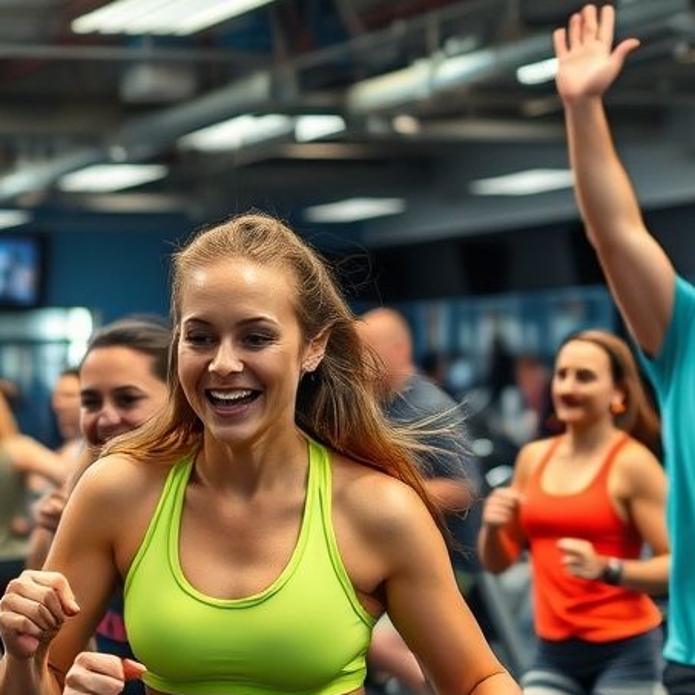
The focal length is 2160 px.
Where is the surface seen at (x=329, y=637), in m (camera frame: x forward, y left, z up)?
(2.42, 0.02, -0.33)

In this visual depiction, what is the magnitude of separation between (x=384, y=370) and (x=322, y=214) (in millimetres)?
19013

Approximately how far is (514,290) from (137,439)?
54.1 ft

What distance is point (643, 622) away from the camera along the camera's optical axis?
4715mm

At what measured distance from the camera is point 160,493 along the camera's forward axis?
2.55m

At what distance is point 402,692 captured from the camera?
7.21 m

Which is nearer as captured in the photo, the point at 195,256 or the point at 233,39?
the point at 195,256

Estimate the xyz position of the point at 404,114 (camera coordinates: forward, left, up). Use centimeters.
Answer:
(1415, -37, 152)

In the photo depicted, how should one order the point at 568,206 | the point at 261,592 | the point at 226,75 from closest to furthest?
1. the point at 261,592
2. the point at 226,75
3. the point at 568,206

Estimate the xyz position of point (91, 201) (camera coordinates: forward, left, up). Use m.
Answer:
(20.59, 2.45, 1.39)

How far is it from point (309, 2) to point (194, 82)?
111 inches

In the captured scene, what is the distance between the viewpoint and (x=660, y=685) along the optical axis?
16.0 feet

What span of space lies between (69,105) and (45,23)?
1215 millimetres

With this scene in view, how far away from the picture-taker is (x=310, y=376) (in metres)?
2.66

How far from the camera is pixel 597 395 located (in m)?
4.93

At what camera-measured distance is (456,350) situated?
65.8 ft

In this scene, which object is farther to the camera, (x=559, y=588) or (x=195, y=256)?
(x=559, y=588)

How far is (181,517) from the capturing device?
2.52 m

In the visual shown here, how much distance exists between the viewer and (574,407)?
4.94 meters

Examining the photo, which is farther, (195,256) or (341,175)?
(341,175)

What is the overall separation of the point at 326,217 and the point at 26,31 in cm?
817

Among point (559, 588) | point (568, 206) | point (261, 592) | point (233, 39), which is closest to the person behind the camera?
point (261, 592)

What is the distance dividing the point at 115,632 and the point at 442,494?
89 cm
